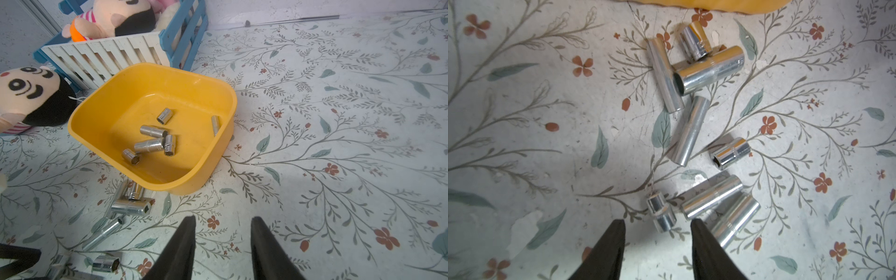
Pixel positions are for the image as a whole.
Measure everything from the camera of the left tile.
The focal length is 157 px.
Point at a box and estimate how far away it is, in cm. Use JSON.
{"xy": [155, 79], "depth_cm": 30.7}
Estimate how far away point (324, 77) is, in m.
0.291
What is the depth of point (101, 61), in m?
0.331
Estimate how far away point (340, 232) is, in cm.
16.8
